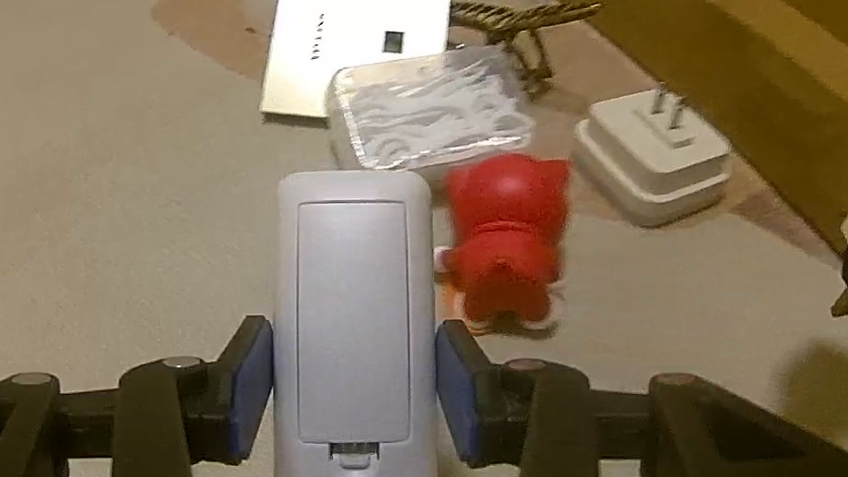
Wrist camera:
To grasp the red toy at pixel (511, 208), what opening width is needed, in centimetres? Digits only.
3.9

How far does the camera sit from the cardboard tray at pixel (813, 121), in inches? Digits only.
10.7

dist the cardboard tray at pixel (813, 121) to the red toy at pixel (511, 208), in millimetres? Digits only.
166

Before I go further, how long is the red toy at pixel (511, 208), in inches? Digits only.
2.5

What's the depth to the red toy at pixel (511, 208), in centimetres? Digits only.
24.5

